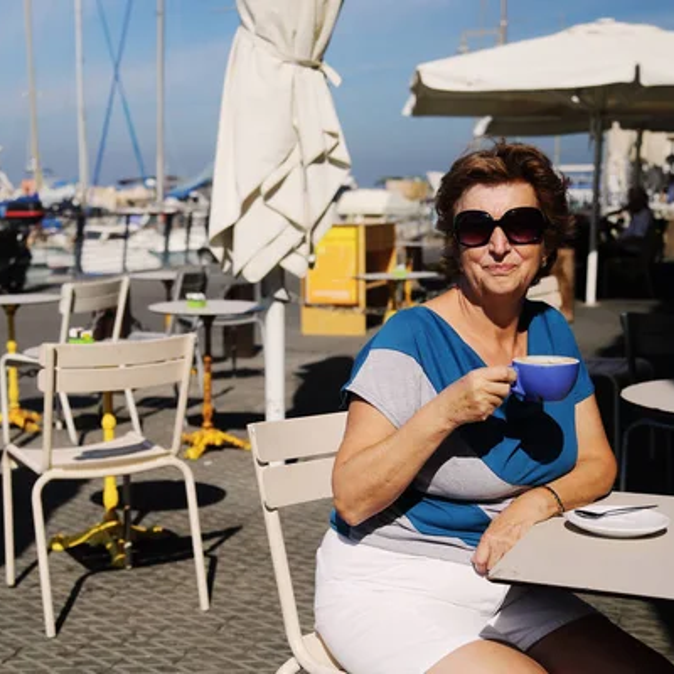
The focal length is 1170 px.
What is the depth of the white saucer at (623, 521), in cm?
229.9
